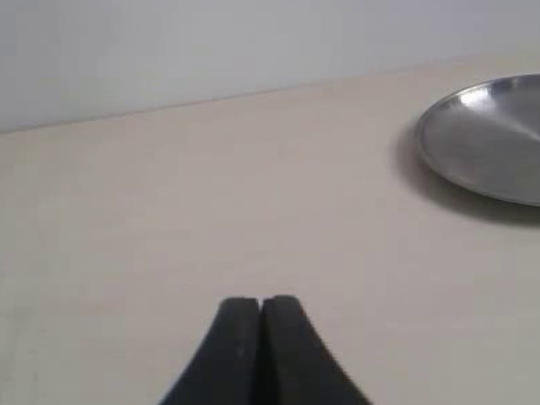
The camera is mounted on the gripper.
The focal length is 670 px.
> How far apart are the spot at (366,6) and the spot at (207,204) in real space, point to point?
28.2 centimetres
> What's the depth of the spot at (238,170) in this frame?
56.8 centimetres
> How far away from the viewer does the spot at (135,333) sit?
41.6 centimetres
